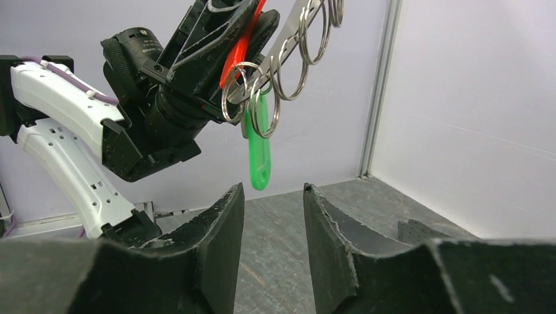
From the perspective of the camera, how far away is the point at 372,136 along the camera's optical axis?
38.75 inches

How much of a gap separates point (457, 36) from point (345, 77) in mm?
299

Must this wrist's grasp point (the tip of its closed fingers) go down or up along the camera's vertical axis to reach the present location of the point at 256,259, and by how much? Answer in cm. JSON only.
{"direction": "down", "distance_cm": 19.0}

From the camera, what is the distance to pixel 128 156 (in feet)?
0.999

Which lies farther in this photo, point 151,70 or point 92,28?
point 92,28

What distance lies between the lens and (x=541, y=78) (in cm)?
56.8

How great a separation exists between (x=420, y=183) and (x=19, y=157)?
1.011 meters

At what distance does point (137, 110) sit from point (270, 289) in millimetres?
380

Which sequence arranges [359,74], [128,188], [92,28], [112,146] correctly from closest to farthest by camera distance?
[112,146]
[92,28]
[128,188]
[359,74]

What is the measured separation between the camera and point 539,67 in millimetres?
569

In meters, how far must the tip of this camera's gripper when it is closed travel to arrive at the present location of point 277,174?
0.749

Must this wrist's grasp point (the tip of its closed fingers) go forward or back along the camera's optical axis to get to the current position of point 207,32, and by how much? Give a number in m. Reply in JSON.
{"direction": "forward", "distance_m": 0.072}

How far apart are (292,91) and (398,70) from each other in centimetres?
34.5

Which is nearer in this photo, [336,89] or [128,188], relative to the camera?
[128,188]

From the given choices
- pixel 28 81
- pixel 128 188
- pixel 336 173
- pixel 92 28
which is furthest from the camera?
pixel 336 173

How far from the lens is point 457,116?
724mm

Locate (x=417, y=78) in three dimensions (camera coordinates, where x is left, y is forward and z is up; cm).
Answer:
(-40.6, 81.4, 22.9)

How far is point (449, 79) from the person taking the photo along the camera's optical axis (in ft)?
2.401

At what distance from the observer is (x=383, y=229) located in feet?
2.260

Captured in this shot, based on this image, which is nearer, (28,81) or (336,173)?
(28,81)

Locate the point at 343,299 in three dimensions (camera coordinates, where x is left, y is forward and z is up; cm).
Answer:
(-1.4, 6.0, -3.0)

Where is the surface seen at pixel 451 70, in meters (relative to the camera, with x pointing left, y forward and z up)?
(-0.451, 0.725, 0.225)

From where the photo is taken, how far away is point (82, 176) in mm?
411

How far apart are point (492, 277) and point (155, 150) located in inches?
12.63

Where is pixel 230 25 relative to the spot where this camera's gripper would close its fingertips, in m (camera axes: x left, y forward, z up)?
(0.024, 0.007, 0.090)

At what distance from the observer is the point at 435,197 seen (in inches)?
31.62

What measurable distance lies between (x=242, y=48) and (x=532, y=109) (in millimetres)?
701
